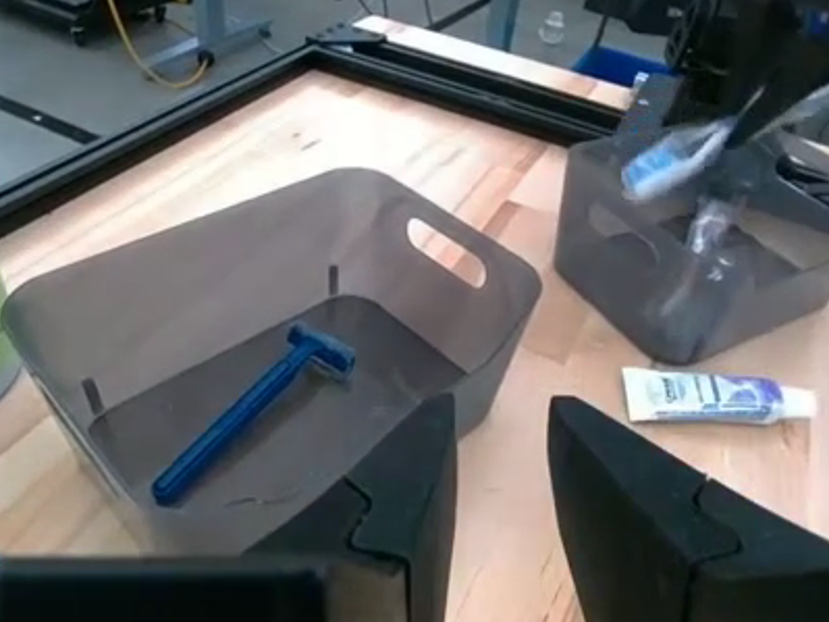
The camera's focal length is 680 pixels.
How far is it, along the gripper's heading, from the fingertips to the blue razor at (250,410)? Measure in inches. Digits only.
7.1
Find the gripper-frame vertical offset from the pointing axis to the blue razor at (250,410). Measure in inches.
down: 3.7
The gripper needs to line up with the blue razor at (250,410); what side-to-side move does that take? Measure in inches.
left: 4.0
